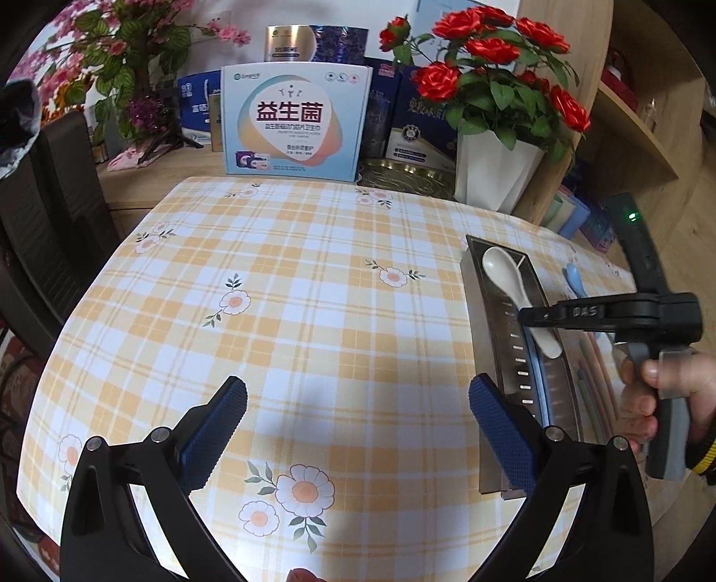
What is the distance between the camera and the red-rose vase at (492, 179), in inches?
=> Around 16.1 in.
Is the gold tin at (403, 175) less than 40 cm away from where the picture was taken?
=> no
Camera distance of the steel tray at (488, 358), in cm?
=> 21.1 cm from the camera.
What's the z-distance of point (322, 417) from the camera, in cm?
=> It's about 18.9 cm away.
